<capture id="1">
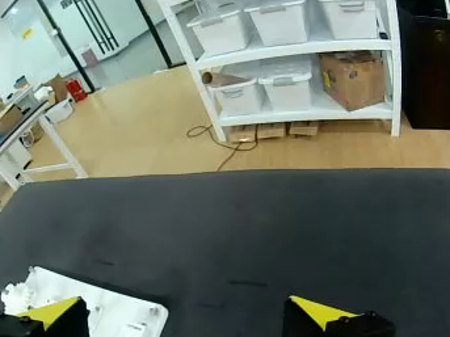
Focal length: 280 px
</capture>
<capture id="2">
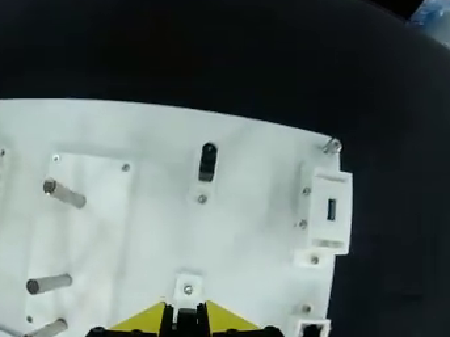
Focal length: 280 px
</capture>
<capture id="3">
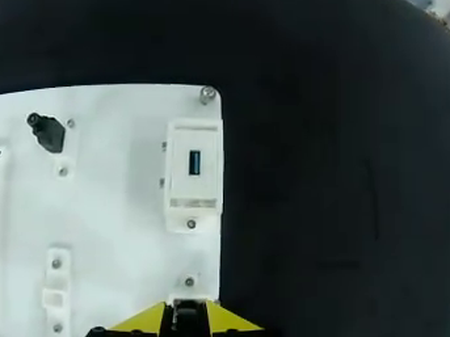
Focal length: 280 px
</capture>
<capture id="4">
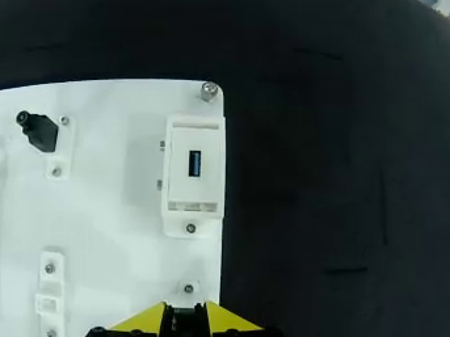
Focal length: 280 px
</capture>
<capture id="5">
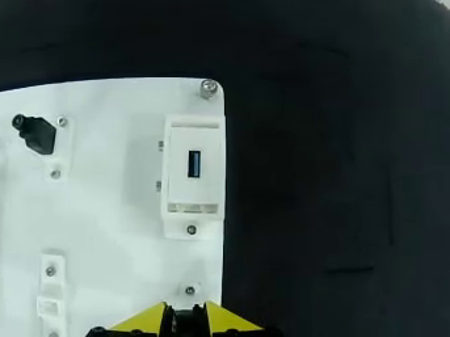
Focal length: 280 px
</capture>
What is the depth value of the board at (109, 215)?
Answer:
approximately 13 centimeters
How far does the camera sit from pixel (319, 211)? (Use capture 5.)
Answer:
approximately 16 centimeters
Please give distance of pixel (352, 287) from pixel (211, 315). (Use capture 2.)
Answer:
approximately 13 centimeters
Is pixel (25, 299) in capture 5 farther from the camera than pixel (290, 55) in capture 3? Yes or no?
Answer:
no
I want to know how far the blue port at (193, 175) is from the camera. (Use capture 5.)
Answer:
approximately 12 centimeters
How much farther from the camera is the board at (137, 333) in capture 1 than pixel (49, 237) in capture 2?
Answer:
9 centimeters
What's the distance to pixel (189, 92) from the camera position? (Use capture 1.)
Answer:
approximately 239 centimeters
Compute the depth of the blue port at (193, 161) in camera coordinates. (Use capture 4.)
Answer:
approximately 13 centimeters
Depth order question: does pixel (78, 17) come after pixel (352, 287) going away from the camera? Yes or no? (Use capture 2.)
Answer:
yes
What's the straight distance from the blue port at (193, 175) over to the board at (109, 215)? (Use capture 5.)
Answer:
approximately 5 centimeters
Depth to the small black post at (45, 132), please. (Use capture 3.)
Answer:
approximately 12 centimeters
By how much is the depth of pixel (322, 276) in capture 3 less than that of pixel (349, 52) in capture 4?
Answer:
4 centimeters
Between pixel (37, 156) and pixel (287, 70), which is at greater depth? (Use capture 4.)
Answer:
pixel (287, 70)
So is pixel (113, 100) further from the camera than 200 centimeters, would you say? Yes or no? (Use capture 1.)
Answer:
yes
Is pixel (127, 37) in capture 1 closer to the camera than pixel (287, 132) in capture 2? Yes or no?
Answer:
no
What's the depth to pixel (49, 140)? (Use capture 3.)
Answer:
approximately 12 centimeters
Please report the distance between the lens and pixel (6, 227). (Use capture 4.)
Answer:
approximately 12 centimeters
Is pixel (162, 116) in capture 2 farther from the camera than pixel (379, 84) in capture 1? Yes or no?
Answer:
no
